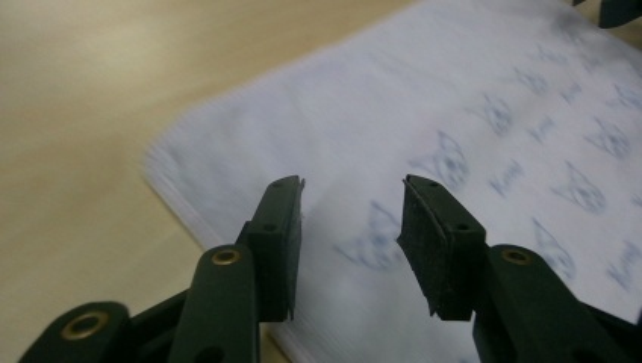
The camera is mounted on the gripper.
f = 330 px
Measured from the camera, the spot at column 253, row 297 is 5.9 centimeters away.
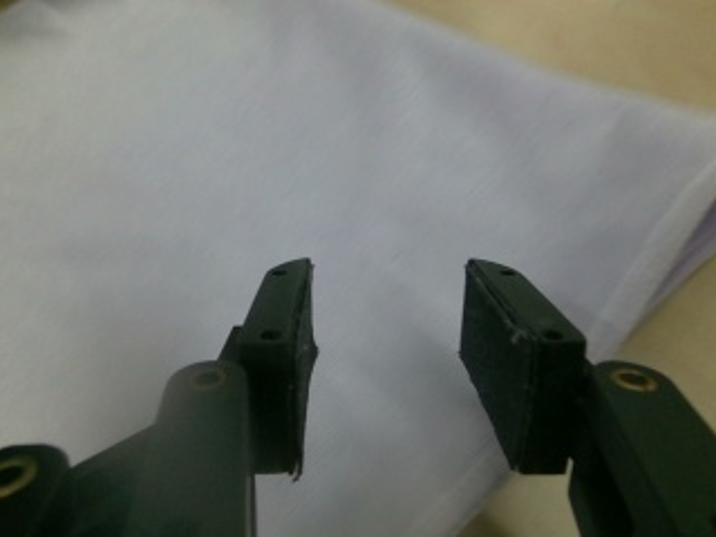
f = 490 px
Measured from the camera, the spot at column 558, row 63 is 19.7 centimeters away.
